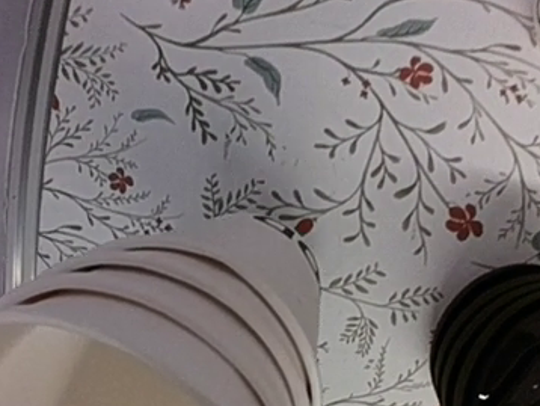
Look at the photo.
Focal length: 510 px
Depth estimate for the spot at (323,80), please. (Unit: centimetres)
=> About 24.6 cm.
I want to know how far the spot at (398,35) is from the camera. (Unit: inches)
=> 9.3 in.
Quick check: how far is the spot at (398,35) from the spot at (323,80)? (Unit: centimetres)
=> I get 4.3 cm.
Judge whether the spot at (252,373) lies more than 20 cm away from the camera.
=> No
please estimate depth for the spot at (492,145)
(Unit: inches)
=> The depth is 9.2 in.
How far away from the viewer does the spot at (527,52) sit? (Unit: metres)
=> Approximately 0.224 m.
